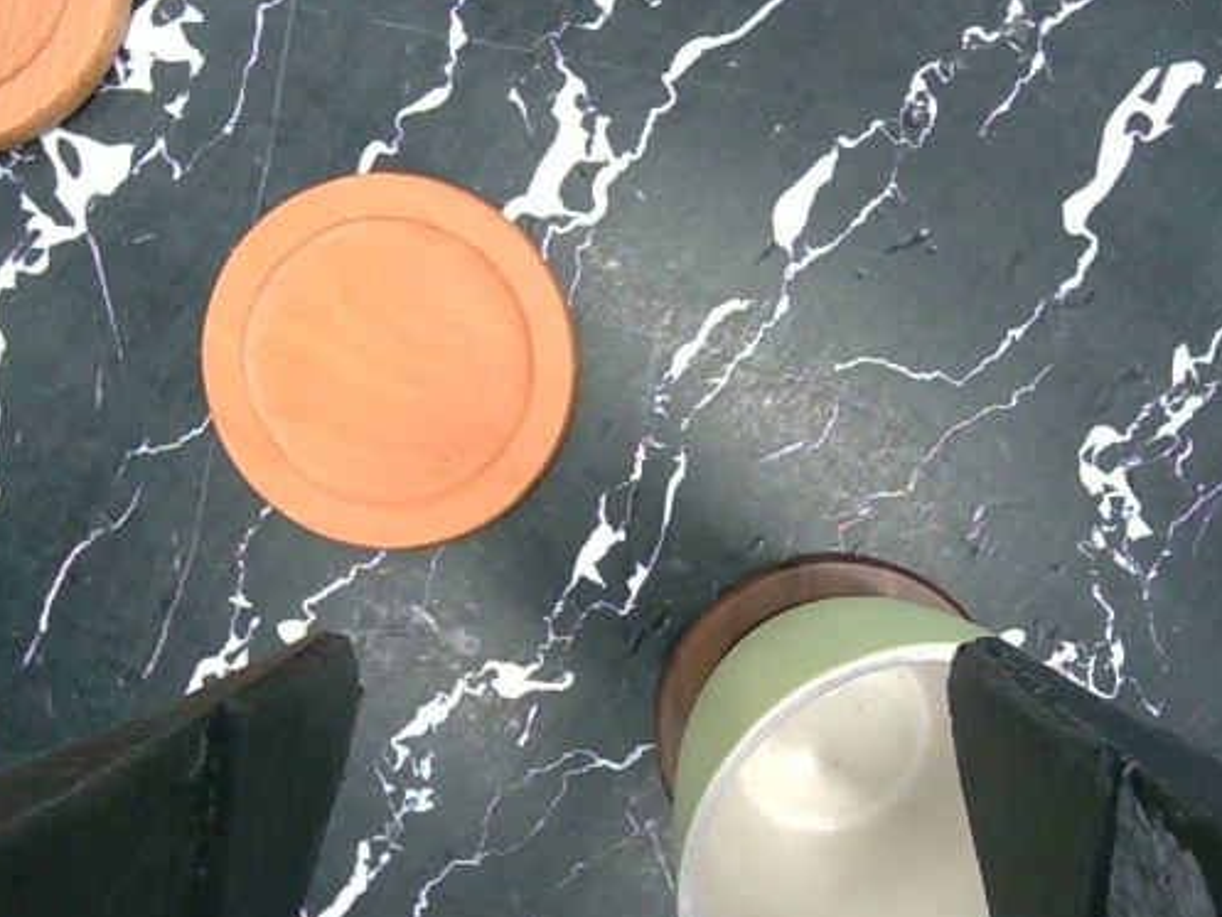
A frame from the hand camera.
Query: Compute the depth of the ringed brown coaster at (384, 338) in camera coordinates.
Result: 25.6 centimetres
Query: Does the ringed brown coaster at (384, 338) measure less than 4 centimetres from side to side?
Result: no
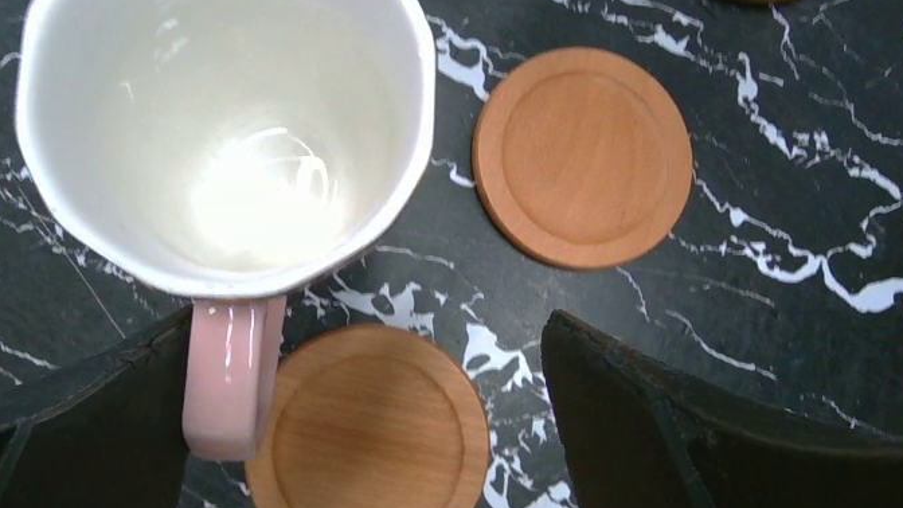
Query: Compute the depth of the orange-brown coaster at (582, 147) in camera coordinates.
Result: 23.1 centimetres
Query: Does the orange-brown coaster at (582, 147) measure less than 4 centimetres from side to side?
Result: no
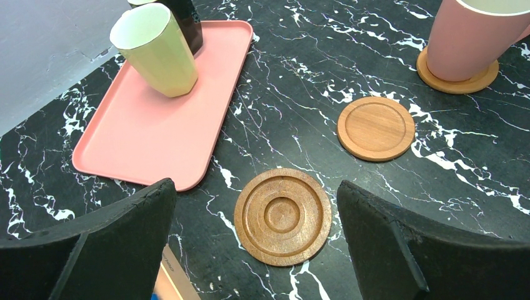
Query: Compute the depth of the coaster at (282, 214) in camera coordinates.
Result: 30.6 centimetres
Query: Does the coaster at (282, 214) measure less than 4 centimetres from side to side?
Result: no
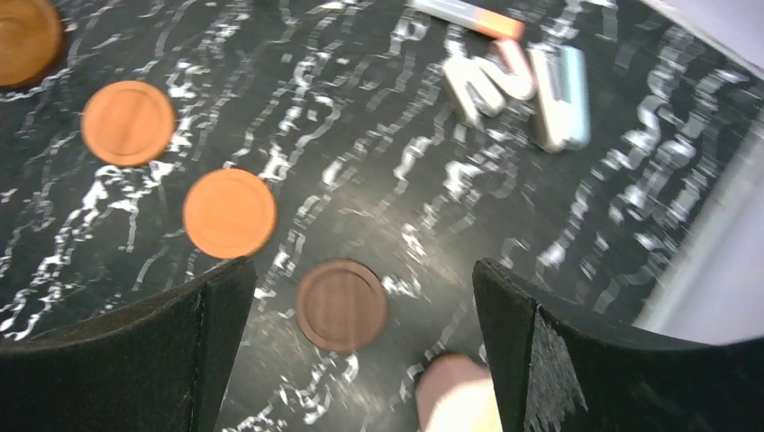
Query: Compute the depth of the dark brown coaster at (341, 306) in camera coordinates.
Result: 38.0 centimetres
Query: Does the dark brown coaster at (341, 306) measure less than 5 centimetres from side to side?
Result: no
